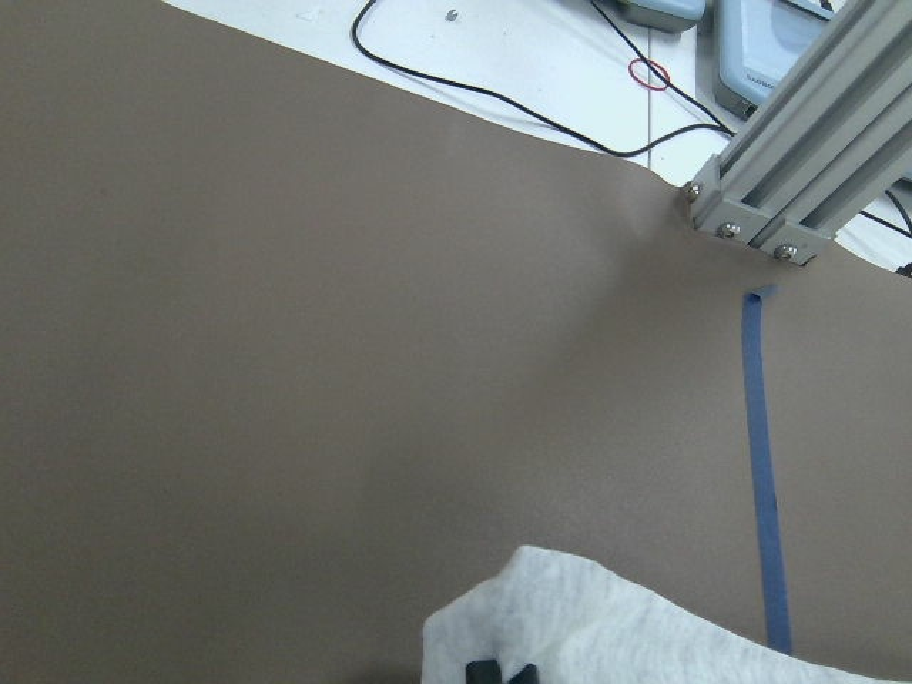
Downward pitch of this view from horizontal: 54 deg
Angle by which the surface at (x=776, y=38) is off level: 1 deg
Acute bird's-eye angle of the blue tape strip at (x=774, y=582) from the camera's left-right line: 77 deg
